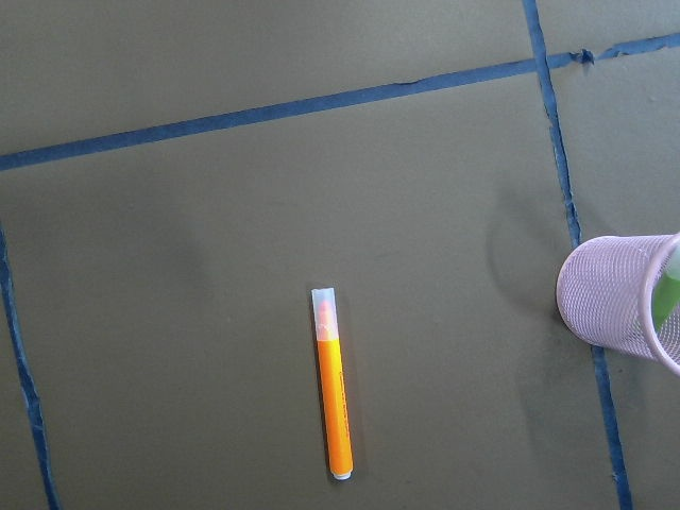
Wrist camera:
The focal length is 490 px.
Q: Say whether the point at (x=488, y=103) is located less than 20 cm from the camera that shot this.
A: Nope.
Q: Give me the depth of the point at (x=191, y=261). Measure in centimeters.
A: 34.4 cm.
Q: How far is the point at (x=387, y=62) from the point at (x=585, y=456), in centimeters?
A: 32.4 cm.
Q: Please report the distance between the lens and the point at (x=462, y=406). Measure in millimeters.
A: 359 mm.
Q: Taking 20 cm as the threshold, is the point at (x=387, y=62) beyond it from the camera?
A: Yep.
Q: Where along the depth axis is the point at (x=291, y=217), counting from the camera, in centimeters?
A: 35.0 cm.
